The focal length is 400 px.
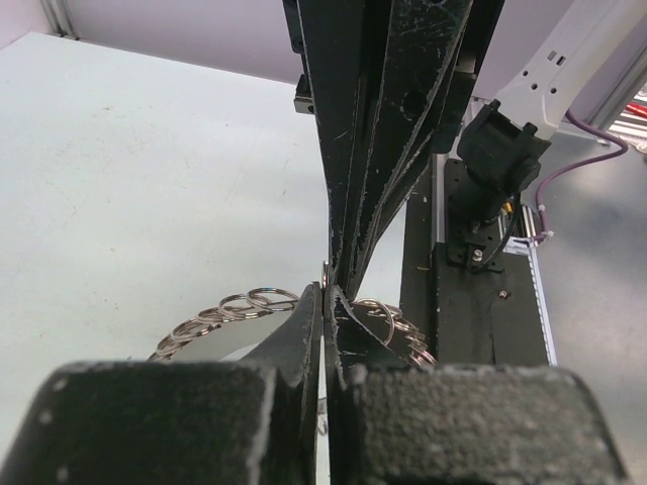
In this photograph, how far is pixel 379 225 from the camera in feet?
0.539

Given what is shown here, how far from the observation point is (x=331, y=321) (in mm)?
104

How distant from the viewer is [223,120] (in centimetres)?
61.6

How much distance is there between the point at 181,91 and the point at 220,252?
352mm

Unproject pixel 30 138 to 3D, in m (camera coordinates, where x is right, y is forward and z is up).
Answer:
(-0.407, 0.537, 0.147)

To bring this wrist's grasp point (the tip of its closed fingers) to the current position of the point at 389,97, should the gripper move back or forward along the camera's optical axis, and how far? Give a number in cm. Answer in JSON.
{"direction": "back", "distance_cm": 2.1}

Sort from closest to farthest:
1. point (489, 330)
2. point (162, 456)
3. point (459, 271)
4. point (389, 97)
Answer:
point (162, 456) < point (389, 97) < point (489, 330) < point (459, 271)

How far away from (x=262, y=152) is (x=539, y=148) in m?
0.360

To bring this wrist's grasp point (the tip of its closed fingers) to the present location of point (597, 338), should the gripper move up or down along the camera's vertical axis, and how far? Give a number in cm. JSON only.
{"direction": "down", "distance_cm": 8.7}

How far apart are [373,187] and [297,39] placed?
61mm

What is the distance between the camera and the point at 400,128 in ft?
0.442

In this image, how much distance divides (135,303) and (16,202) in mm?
215

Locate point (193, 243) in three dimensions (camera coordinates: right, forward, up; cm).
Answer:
(-15.5, 45.9, 0.3)

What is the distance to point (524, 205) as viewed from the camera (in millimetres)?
561

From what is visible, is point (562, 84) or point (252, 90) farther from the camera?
point (252, 90)

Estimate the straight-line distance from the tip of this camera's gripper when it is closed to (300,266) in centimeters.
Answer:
30.8

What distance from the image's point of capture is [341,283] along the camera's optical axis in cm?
16.4

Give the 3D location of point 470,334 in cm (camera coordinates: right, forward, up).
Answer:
(15.3, 41.9, -9.5)

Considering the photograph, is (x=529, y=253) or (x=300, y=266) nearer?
(x=300, y=266)

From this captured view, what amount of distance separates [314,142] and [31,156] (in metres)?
0.384

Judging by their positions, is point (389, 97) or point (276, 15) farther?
point (276, 15)

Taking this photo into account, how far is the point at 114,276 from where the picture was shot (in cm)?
41.8

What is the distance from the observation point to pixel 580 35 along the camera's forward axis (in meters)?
0.362

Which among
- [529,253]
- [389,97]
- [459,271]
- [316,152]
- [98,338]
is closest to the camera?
[389,97]

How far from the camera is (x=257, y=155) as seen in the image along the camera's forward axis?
57.1cm

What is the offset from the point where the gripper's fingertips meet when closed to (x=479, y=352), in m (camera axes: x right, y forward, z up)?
(0.160, 0.258, -0.093)

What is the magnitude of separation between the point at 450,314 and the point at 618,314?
21.1 centimetres
